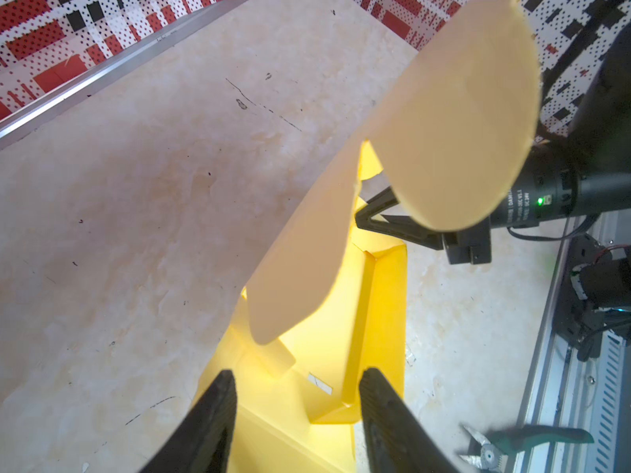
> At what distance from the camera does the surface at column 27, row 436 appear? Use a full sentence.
In camera coordinates, the surface at column 27, row 436 has a depth of 23.0 cm.
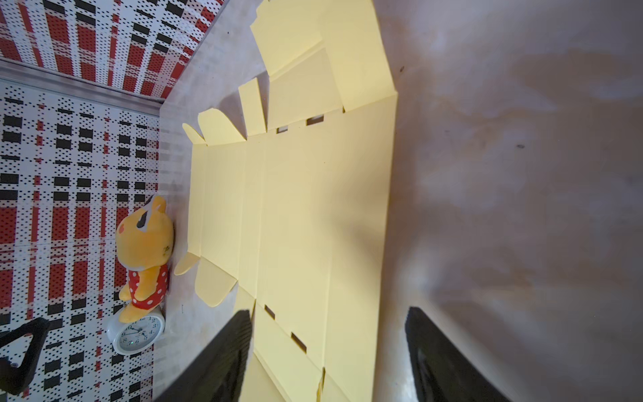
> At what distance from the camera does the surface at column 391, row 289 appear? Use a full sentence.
In camera coordinates, the surface at column 391, row 289 has a depth of 11.8 cm.
